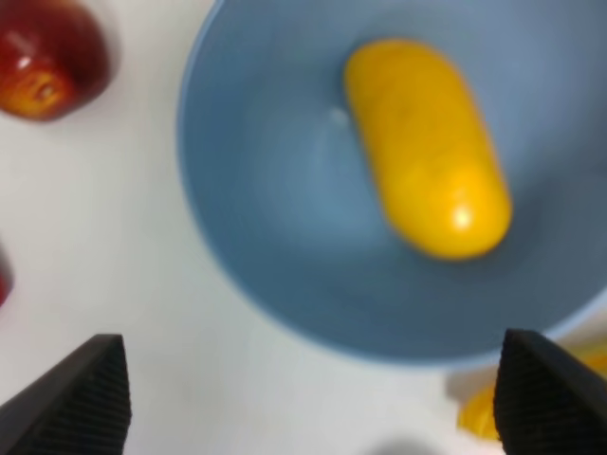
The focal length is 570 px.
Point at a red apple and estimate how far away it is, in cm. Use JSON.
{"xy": [43, 57], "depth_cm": 31.9}
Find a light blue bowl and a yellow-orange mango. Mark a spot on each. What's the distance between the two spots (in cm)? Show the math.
Light blue bowl: pixel (265, 236), depth: about 27.2 cm
Yellow-orange mango: pixel (426, 148), depth: about 24.2 cm
Offset in the image plane: about 8.0 cm
Depth offset = 27.2 - 24.2 = 3.0 cm
Distance = sqrt(offset in the image plane^2 + depth offset^2) = sqrt(8.0^2 + 3.0^2) = 8.5 cm
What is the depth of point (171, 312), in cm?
35.1
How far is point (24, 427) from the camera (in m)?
0.082
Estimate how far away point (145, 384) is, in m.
0.352
